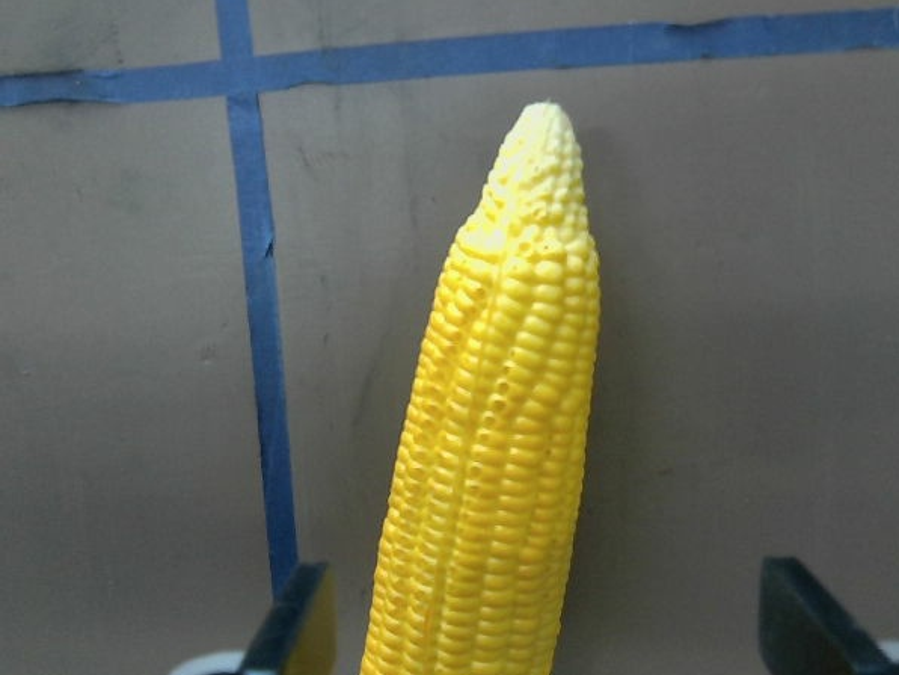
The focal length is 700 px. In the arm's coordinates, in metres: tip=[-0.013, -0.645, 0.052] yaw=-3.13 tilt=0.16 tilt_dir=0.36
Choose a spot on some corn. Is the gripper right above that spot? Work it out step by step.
Corn: at (484, 497)
Going straight down, the gripper lands at: (542, 562)
Gap right in the picture ≈ -0.013 m
Gap up in the picture ≈ 0.017 m
Picture right, in the arm's axes = (cos(yaw), sin(yaw)) = (cos(-3.13), sin(-3.13)) = (-1.000, -0.012)
Picture up, in the arm's axes = (-sin(yaw), cos(yaw)) = (0.012, -1.000)
Move = gap right × picture right + gap up × picture up = -0.013 × (-1.000, -0.012) + 0.017 × (0.012, -1.000) = (0.013, -0.017) m
Goal = tip + move = (-0.013, -0.645) + (0.013, -0.017) = (0.000, -0.662) m
Distance to move = √(0.013² + (-0.017)²) = 0.021 m
Lined up (within 0.02 m)? 0.021 ≥ 0.02, so no
